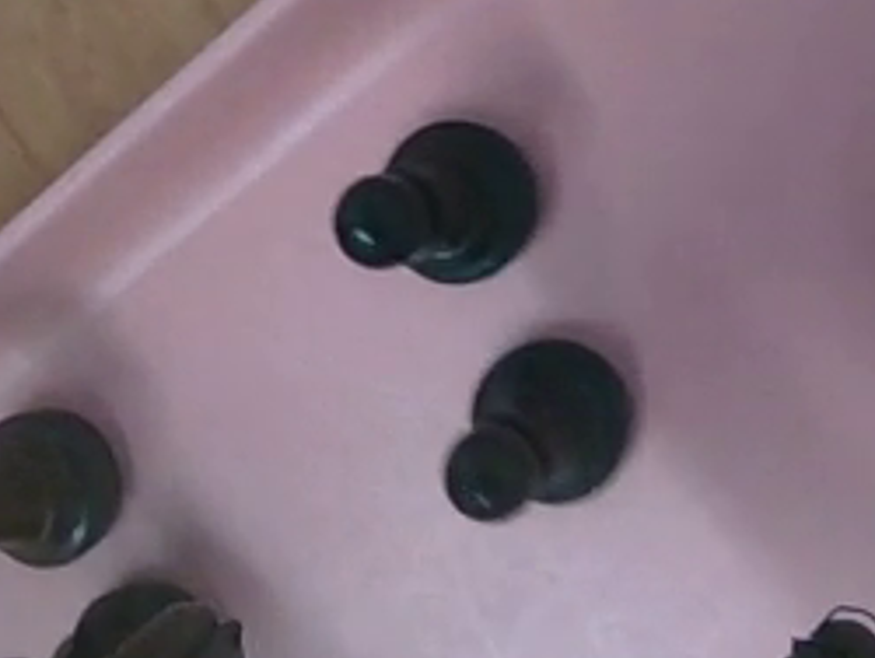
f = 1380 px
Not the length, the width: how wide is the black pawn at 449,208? It measures about 0.6 inches.
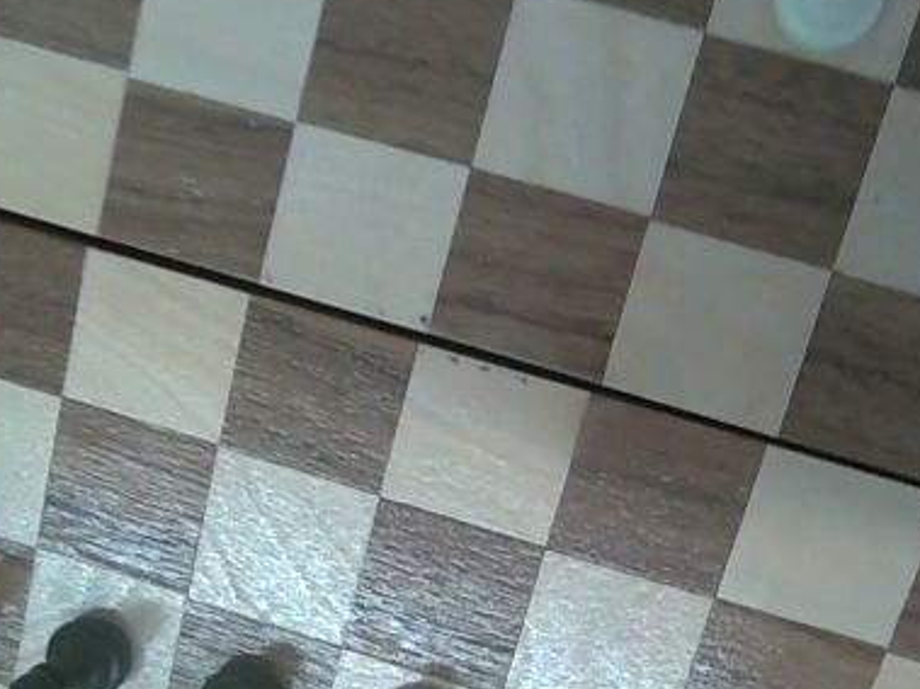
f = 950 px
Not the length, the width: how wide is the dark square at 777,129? It measures about 1.2 inches.
